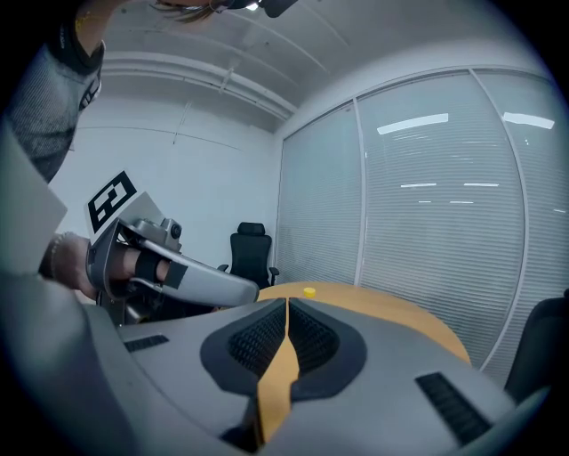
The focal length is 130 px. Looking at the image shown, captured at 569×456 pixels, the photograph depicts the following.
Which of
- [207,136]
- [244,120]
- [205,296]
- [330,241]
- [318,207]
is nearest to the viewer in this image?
[205,296]

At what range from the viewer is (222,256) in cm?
166.1

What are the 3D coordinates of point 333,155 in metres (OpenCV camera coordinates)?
(0.459, -0.704, 1.143)

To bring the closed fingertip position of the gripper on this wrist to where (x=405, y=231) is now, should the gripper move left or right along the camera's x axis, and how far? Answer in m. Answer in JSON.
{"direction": "right", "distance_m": 0.782}

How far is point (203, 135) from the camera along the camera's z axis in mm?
1398

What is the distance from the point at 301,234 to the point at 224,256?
105.6cm

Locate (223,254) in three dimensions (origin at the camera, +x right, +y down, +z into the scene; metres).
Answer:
(-0.818, 0.327, 1.668)

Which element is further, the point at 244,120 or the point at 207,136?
the point at 244,120

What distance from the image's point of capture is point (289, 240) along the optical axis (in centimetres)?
159.5

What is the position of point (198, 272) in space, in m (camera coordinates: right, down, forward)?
(-0.079, 0.040, 0.108)

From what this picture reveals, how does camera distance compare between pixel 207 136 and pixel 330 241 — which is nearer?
pixel 330 241

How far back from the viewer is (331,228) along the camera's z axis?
1.154 meters

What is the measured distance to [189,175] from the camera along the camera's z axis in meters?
1.375

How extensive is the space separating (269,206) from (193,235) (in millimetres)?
1098

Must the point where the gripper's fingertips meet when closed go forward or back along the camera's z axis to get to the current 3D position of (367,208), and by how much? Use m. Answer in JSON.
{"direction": "forward", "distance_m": 0.800}

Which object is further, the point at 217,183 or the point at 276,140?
the point at 276,140

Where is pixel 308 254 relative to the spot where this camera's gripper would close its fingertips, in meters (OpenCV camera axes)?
(0.237, 0.200, 1.243)

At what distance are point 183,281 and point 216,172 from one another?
1.843 metres

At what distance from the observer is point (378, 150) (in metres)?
0.821

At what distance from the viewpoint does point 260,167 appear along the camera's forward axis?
191.6 centimetres

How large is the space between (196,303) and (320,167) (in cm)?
142.5

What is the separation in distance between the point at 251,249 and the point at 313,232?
0.853m

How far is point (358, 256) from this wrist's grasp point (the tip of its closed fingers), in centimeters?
100.8

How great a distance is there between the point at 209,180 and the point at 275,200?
913mm

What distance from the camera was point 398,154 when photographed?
70.9cm

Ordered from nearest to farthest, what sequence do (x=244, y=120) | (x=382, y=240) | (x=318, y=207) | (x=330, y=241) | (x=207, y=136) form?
(x=382, y=240) < (x=330, y=241) < (x=318, y=207) < (x=207, y=136) < (x=244, y=120)

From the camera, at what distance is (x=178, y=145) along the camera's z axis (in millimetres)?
1239
